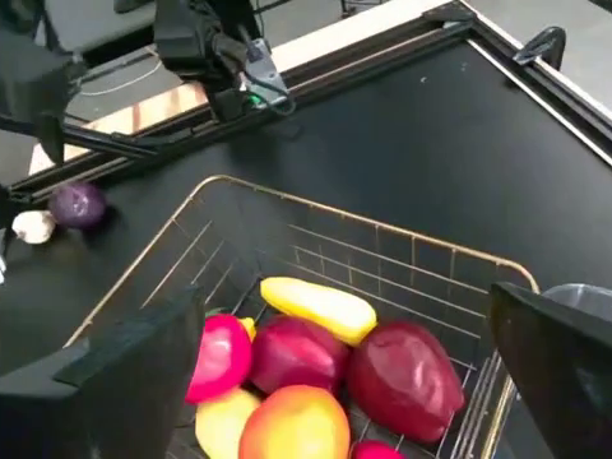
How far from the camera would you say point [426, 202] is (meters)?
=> Roughly 0.459 m from the viewpoint.
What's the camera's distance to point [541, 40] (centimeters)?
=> 52.6 cm from the camera.
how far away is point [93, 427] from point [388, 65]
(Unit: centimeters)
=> approx 64.0 cm
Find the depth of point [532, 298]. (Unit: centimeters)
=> It's roughly 9.2 cm from the lens.
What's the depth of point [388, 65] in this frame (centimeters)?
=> Maybe 61.8 cm.
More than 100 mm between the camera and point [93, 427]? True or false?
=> false
